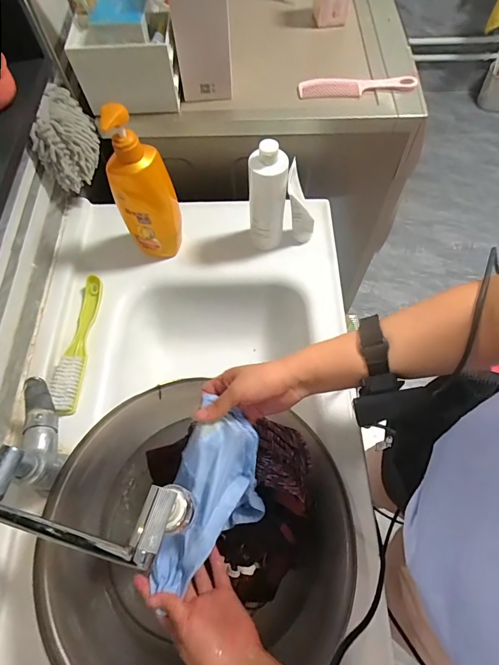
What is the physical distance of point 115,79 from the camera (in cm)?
63.0

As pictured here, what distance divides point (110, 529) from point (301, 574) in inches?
10.53

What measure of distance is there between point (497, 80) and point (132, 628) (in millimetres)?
2367

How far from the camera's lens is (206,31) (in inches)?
23.74

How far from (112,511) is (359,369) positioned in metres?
0.40

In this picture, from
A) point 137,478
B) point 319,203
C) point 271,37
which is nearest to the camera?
point 137,478

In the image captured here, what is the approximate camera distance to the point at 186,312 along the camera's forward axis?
70.7 cm

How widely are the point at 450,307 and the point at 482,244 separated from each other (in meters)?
1.64

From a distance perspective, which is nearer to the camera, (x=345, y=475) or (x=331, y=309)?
(x=345, y=475)

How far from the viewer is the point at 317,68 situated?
0.89 metres

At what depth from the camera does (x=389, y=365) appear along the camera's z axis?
389mm

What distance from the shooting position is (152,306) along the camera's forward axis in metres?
0.68

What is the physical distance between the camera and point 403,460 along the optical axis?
43.4cm

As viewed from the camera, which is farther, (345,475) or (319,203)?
(319,203)

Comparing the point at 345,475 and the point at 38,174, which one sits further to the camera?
the point at 38,174

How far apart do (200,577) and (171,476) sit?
15.0cm

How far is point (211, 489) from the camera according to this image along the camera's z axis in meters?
0.44

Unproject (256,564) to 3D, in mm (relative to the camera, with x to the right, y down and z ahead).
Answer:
(9, 306, 494)

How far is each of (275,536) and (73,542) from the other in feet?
0.89

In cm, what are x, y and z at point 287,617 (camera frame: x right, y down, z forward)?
(4.7, 35.9, 47.2)

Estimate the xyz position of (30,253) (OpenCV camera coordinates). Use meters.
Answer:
(-0.352, -0.127, 0.604)

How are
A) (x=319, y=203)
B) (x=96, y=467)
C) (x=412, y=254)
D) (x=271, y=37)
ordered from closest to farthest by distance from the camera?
(x=96, y=467) < (x=319, y=203) < (x=271, y=37) < (x=412, y=254)

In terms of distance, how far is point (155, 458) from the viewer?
1.880 feet
